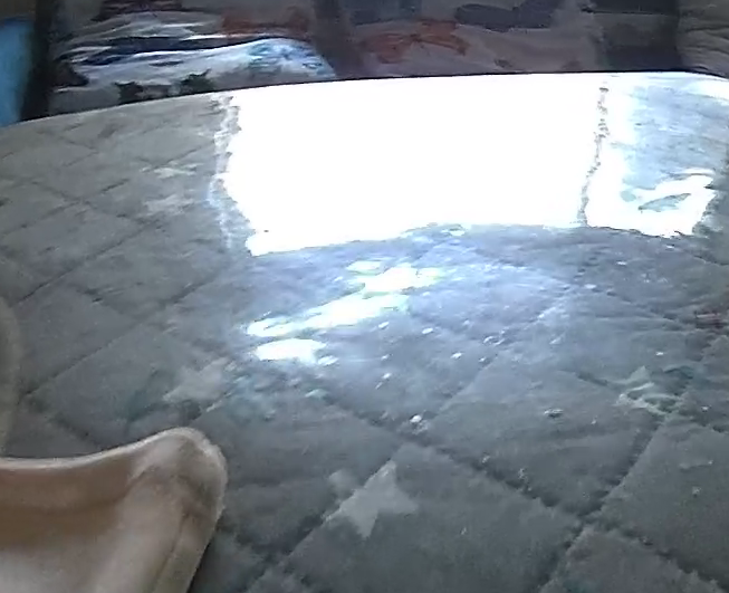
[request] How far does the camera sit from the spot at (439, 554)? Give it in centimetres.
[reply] 17.5 cm
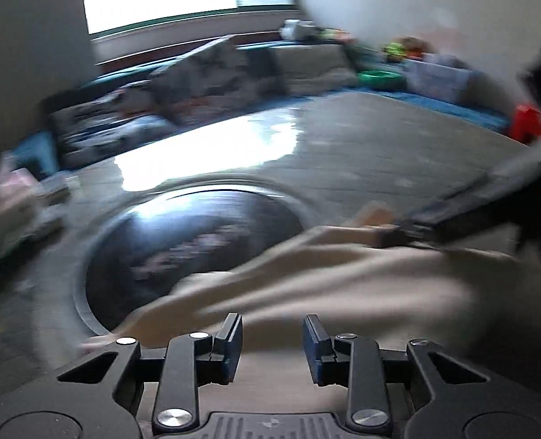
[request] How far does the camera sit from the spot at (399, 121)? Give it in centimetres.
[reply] 57.7 cm
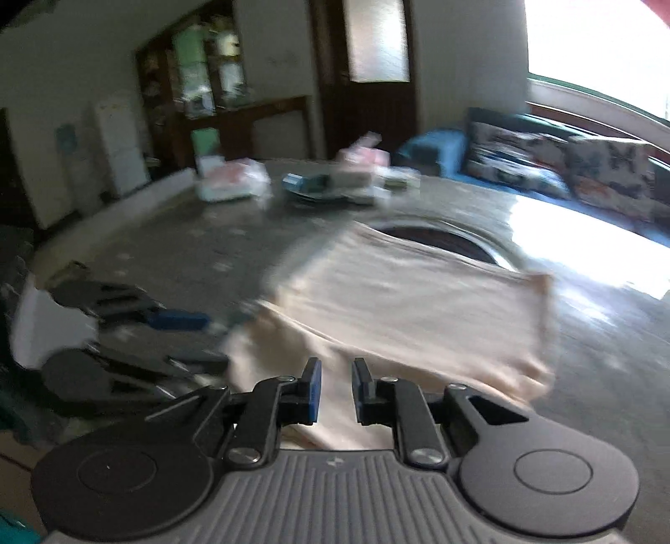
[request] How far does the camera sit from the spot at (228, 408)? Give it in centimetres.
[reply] 8.1 cm
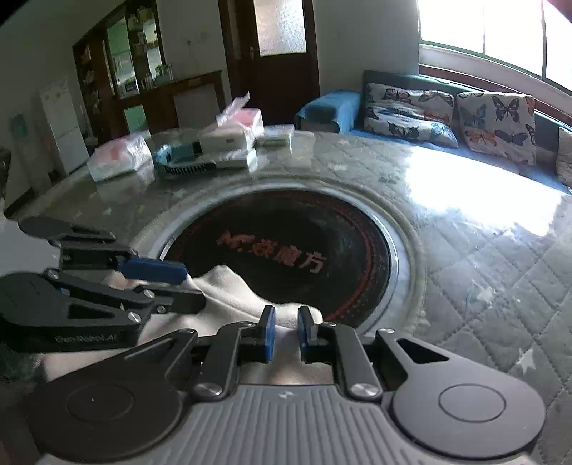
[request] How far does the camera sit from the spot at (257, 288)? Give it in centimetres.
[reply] 22.0 cm
